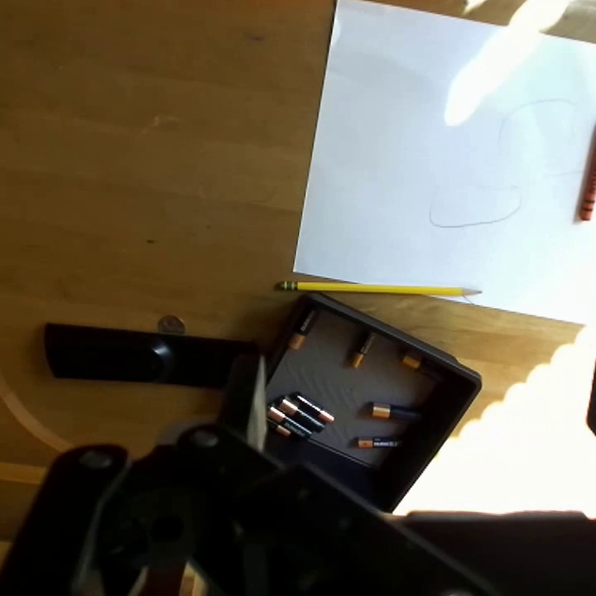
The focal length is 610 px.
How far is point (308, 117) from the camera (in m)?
0.48
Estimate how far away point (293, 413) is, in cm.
57.1
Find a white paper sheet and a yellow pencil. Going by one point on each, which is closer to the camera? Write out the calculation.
White paper sheet: pixel (463, 106), depth ≈ 46.8 cm
Yellow pencil: pixel (305, 286), depth ≈ 53.1 cm
Comparison: 46.8 < 53.1
Answer: white paper sheet
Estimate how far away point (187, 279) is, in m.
0.54
